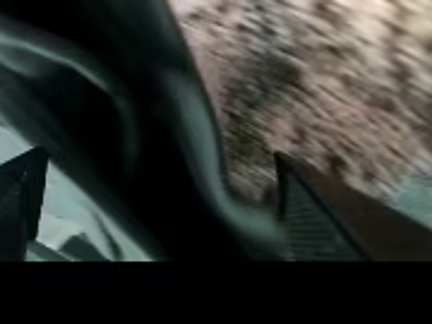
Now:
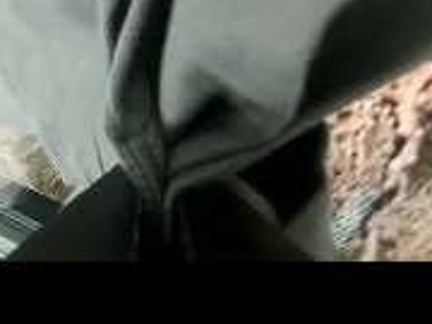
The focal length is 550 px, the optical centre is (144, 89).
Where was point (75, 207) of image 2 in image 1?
on the gripper
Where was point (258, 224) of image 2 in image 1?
on the gripper
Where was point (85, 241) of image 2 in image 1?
on the gripper
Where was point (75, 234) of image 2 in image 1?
on the gripper
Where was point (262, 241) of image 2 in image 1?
on the gripper
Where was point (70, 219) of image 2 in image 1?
on the gripper
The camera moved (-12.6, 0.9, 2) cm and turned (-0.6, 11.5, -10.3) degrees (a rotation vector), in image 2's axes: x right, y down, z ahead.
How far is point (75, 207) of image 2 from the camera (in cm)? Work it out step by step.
Same point in image 1: it moves with the camera, so can't triangulate
Depth by eye ≈ 12.0 cm
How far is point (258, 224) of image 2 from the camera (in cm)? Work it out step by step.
Same point in image 1: it moves with the camera, so can't triangulate
Depth by eye ≈ 11.1 cm
